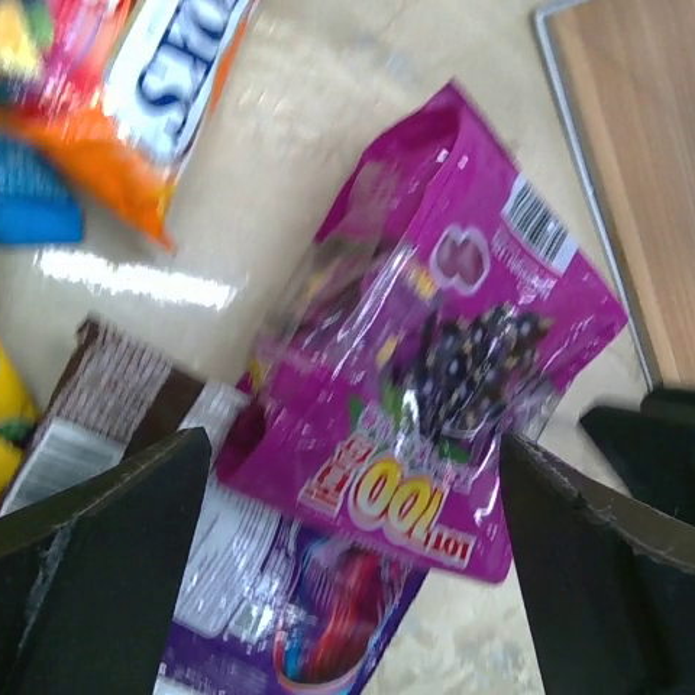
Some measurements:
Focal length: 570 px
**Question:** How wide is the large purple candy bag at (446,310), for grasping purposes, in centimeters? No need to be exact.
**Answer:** 12 cm.

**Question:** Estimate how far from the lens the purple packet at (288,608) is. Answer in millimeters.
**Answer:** 208 mm.

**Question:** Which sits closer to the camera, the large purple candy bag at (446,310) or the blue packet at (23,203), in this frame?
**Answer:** The blue packet.

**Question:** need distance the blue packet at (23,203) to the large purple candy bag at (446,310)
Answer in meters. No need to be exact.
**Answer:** 0.15 m.

